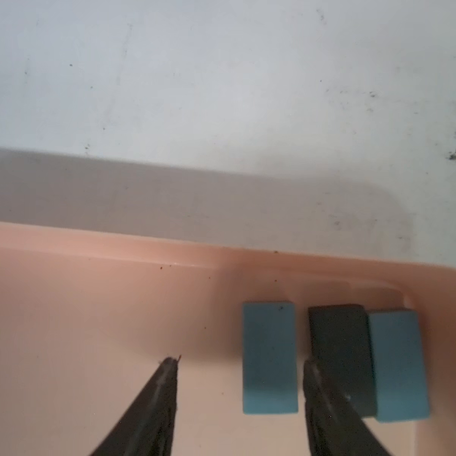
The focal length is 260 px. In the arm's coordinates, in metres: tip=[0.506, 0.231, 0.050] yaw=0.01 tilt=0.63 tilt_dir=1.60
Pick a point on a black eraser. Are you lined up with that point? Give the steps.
Black eraser: pixel (338, 342)
Where the gripper would land if lowered vertically: (243, 354)
Gap right in the picture ≈ 0.044 m
Gap up in the picture ≈ 0.005 m
Picture right, in the arm's axes = (cos(yaw), sin(yaw)) = (cos(0.01), sin(0.01)) = (1.000, 0.010)
Picture up, in the arm's axes = (-sin(yaw), cos(yaw)) = (-0.010, 1.000)
Move = gap right × picture right + gap up × picture up = 0.044 × (1.000, 0.010) + 0.005 × (-0.010, 1.000) = (0.044, 0.005) m
Goal = tip + move = (0.506, 0.231) + (0.044, 0.005) = (0.550, 0.236) m
Length of the move = √(0.044² + 0.005²) = 0.044 m
Lined up (within 0.02 m)? 0.044 ≥ 0.02, so no
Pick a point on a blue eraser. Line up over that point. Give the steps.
Blue eraser: pixel (268, 358)
Where the gripper would land if lowered vertically: (243, 354)
Gap right in the picture ≈ 0.012 m
Gap up in the picture ≈ -0.001 m
Picture right, in the arm's axes = (cos(yaw), sin(yaw)) = (cos(0.01), sin(0.01)) = (1.000, 0.010)
Picture up, in the arm's axes = (-sin(yaw), cos(yaw)) = (-0.010, 1.000)
Move = gap right × picture right + gap up × picture up = 0.012 × (1.000, 0.010) + (-0.001) × (-0.010, 1.000) = (0.012, -0.001) m
Goal = tip + move = (0.506, 0.231) + (0.012, -0.001) = (0.518, 0.230) m
Length of the move = √(0.012² + (-0.001)²) = 0.012 m
Lined up already (within 0.02 m)? 0.012 < 0.02, so yes
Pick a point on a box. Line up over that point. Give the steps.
Box: pixel (36, 316)
Where the gripper would land if lowered vertically: (243, 354)
Gap right in the picture ≈ -0.102 m
Gap up in the picture ≈ 0.014 m
Picture right, in the arm's axes = (cos(yaw), sin(yaw)) = (cos(0.01), sin(0.01)) = (1.000, 0.010)
Picture up, in the arm's axes = (-sin(yaw), cos(yaw)) = (-0.010, 1.000)
Move = gap right × picture right + gap up × picture up = -0.102 × (1.000, 0.010) + 0.014 × (-0.010, 1.000) = (-0.102, 0.013) m
Goal = tip + move = (0.506, 0.231) + (-0.102, 0.013) = (0.404, 0.244) m
Length of the move = √((-0.102)² + 0.013²) = 0.103 m
Lined up already (within 0.02 m)? 0.103 ≥ 0.02, so no
